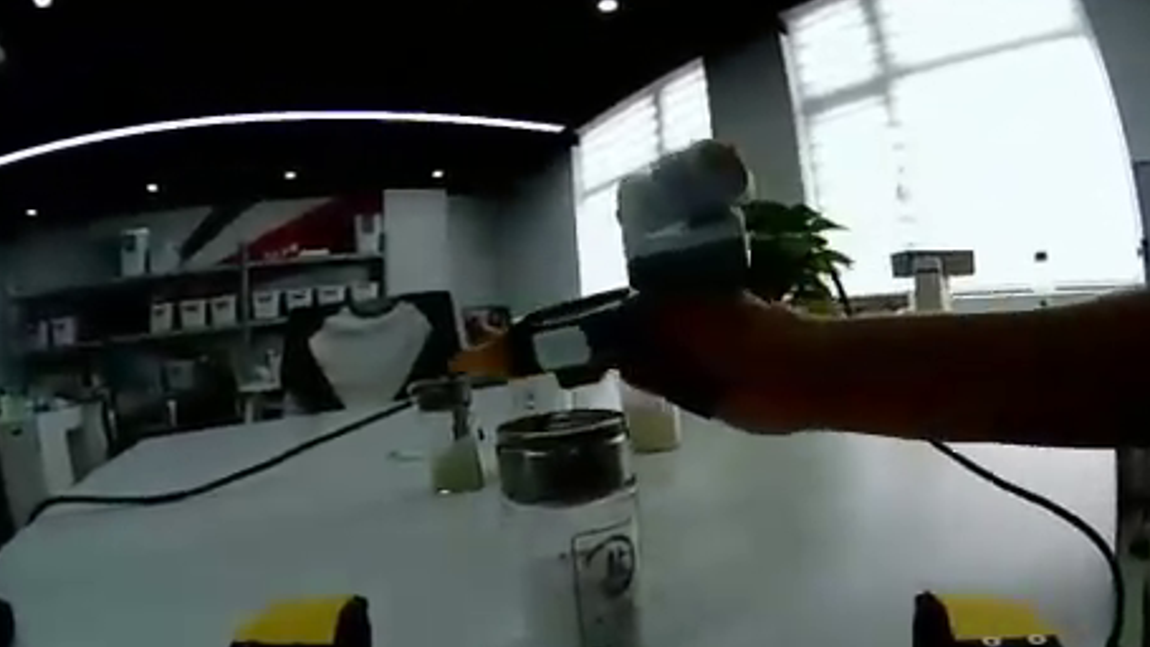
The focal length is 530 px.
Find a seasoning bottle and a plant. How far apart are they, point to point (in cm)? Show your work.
Seasoning bottle: at (564, 461), depth ≈ 15.4 cm
Plant: at (794, 269), depth ≈ 99.0 cm
Difference across the image ≈ 38.1 cm
Depth difference = 99.0 − 15.4 = 83.6 cm
Straight-line distance = √(difference across the image² + depth difference²) = √(38.1² + 83.6²) = 91.9 cm
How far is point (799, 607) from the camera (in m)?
0.191
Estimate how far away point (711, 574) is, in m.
0.231
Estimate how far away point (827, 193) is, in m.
2.611
